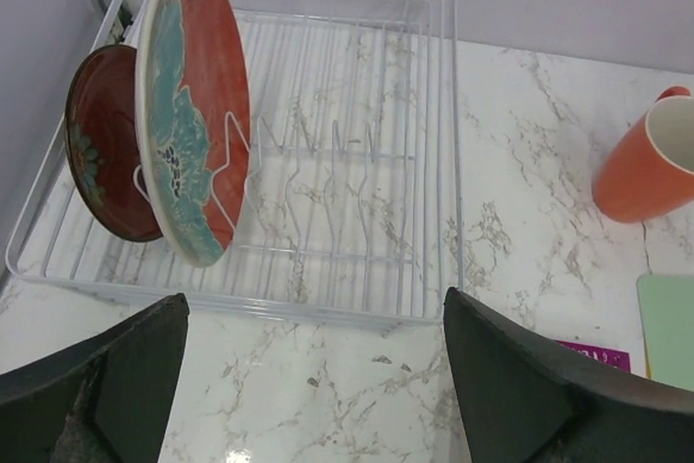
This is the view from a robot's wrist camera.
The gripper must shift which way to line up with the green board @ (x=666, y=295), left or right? Should be right.
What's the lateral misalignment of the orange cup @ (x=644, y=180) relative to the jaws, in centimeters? Best guess: 27.7 centimeters right.
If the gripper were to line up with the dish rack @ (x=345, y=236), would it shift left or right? Confirmed: right.
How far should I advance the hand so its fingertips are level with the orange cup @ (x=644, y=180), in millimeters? Approximately 211 millimeters.
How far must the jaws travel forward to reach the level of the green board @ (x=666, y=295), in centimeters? 15.3 centimeters along the approach axis.
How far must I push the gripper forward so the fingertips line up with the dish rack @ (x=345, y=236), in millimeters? 211 millimeters more.
